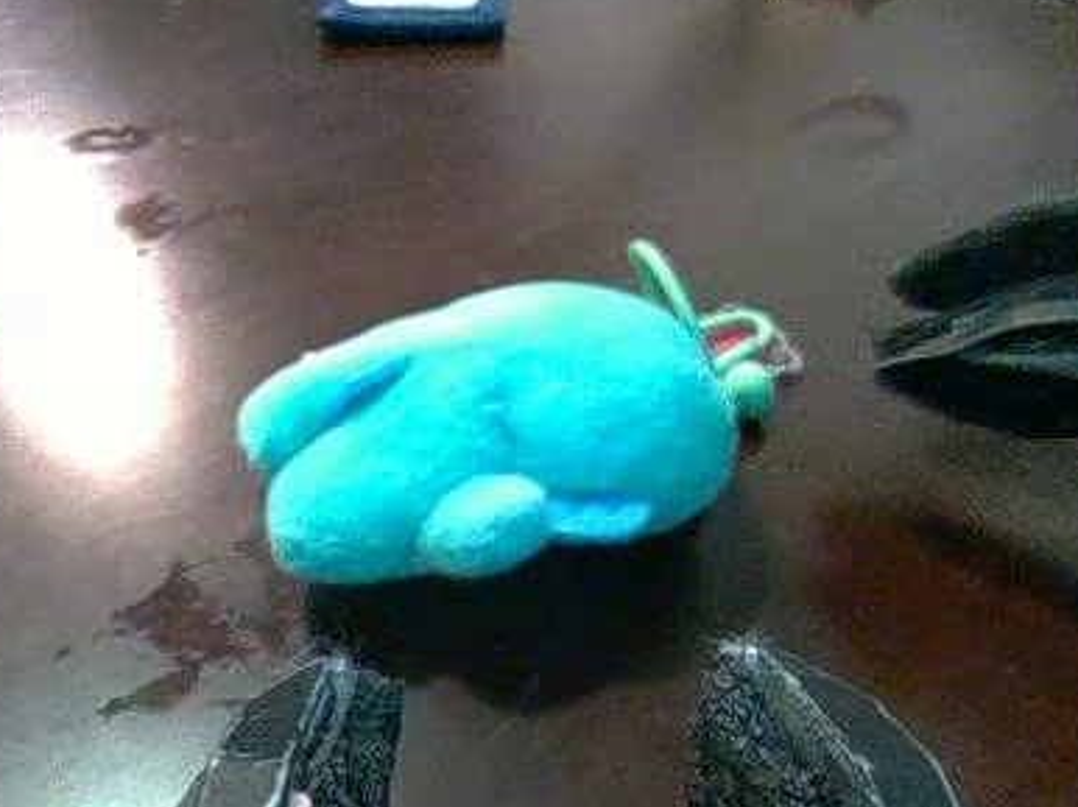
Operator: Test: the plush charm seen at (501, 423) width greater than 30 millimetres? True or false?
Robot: True.
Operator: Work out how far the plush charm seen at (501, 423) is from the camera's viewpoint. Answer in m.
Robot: 0.208 metres.
